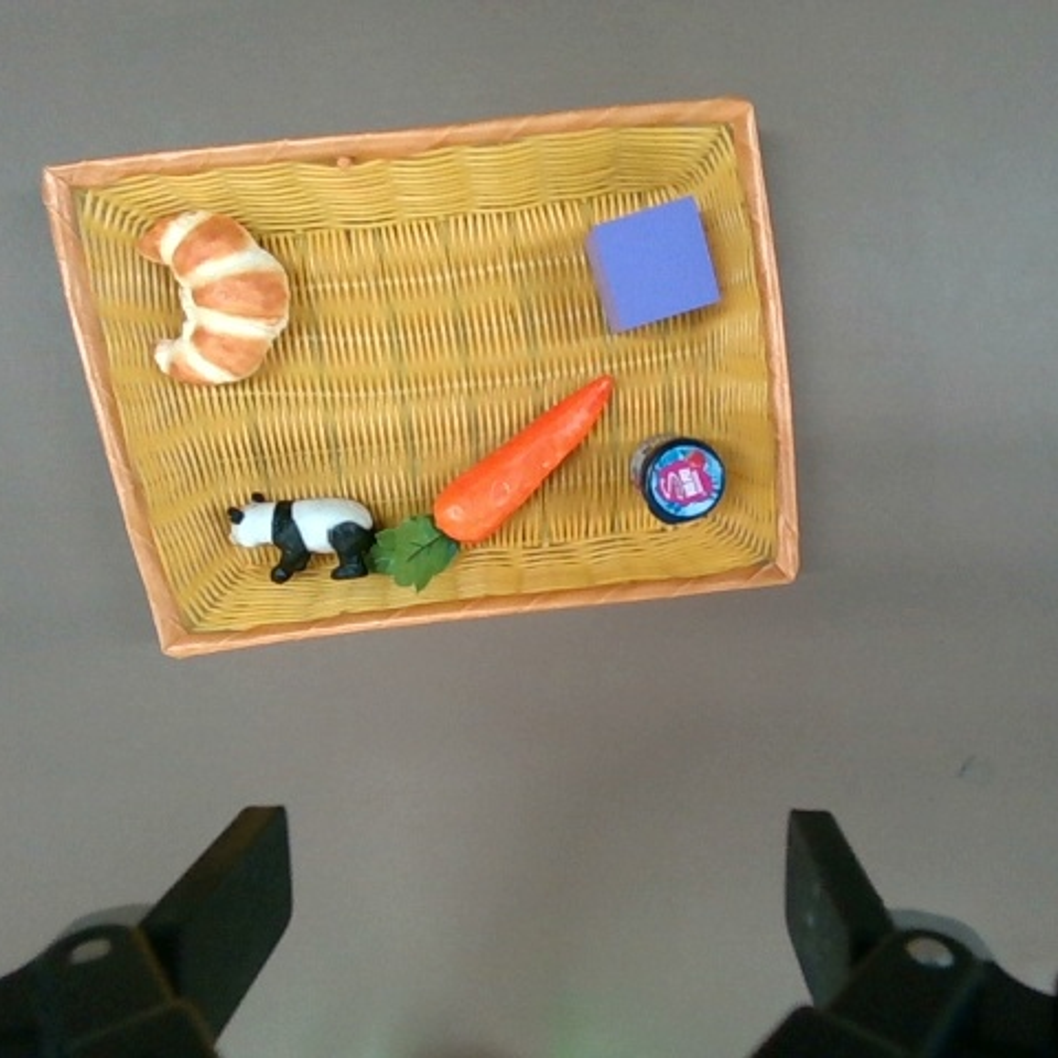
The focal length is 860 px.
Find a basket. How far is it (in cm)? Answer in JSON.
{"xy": [430, 243], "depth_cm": 53.5}
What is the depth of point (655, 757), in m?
0.61
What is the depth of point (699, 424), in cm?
56.3
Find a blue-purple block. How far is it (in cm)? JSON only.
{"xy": [655, 274], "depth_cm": 48.9}
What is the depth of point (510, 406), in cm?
55.8
